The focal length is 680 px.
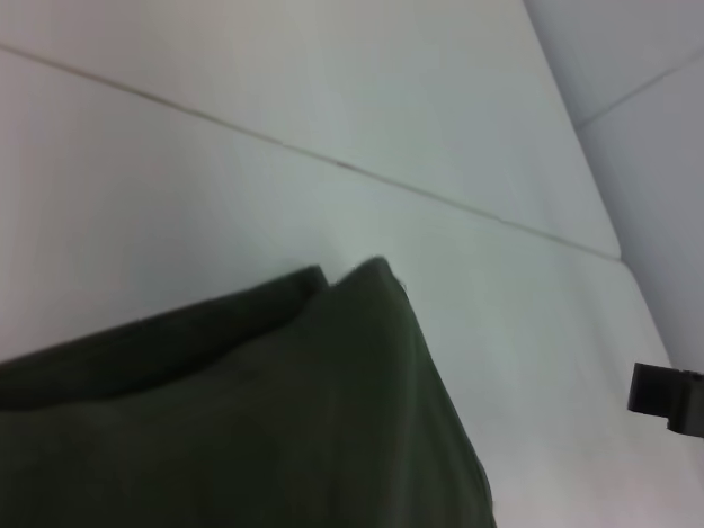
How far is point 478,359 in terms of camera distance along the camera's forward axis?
1.463 ft

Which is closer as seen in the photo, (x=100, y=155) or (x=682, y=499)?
(x=100, y=155)

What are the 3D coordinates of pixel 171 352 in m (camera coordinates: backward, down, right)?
(-0.271, 0.035, -0.071)

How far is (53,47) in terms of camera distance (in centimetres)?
29.8

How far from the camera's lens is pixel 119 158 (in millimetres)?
299

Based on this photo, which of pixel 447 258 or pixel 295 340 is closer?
pixel 295 340

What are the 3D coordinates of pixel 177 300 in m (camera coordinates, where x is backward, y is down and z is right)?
(-0.288, 0.015, -0.073)

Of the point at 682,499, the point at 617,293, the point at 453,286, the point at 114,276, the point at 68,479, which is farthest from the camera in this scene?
the point at 617,293

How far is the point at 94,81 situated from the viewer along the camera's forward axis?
307mm

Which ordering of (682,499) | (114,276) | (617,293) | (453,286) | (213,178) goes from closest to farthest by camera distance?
1. (114,276)
2. (213,178)
3. (453,286)
4. (682,499)
5. (617,293)

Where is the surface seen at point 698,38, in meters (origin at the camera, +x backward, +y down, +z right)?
(-0.753, -0.244, 0.375)

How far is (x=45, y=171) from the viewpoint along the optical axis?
269 mm

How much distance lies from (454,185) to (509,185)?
10.4 centimetres

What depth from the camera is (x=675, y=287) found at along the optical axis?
750 millimetres

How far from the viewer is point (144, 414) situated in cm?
24.6

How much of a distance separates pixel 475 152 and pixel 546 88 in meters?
0.286

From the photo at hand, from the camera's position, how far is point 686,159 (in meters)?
0.754

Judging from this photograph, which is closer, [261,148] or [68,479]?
[68,479]

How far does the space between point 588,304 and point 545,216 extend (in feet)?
0.293

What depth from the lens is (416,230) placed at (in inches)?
18.04

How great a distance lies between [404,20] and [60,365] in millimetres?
456

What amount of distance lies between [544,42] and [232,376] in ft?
2.433

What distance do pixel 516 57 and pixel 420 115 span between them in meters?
0.300
